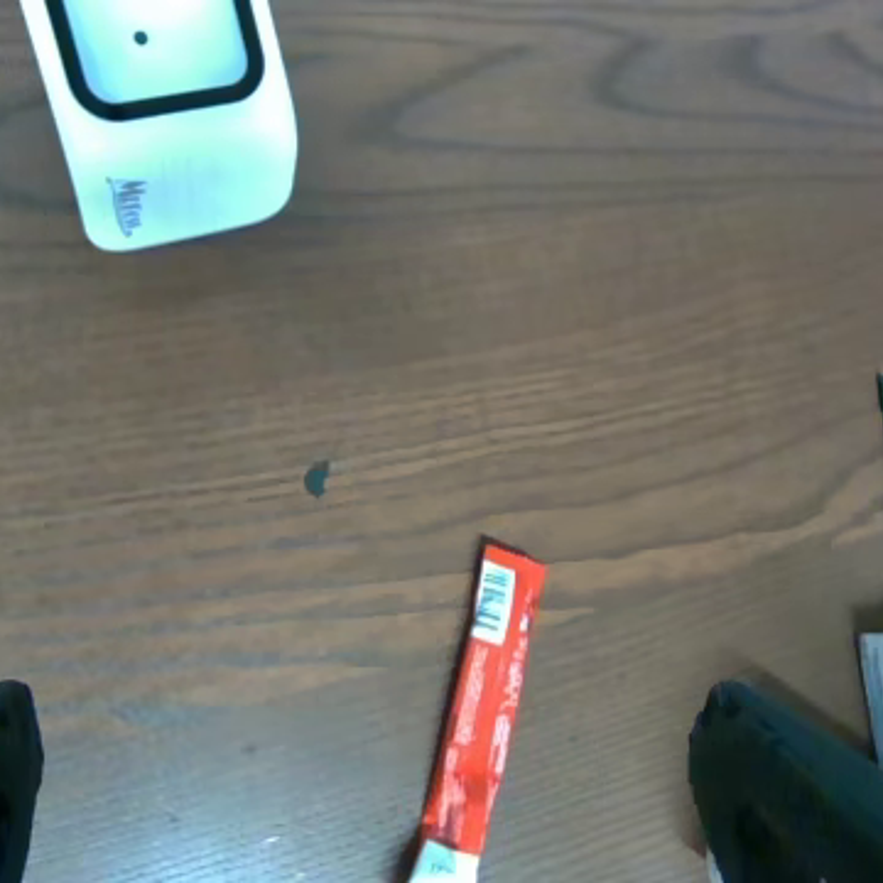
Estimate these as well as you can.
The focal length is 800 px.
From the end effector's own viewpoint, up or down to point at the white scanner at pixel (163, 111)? Up, as the camera sees it.
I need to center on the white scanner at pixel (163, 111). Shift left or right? My answer: left.
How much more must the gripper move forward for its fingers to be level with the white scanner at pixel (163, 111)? Something like 9.6 in.
